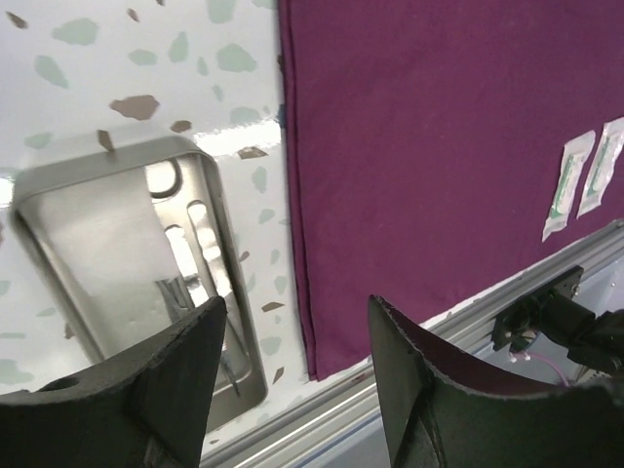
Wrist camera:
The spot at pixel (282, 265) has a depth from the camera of 273 mm.
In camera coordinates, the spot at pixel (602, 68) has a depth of 381 mm.
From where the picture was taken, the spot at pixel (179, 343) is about 96 mm away.
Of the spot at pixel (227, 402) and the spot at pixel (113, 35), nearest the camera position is the spot at pixel (113, 35).
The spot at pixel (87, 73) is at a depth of 165 mm.
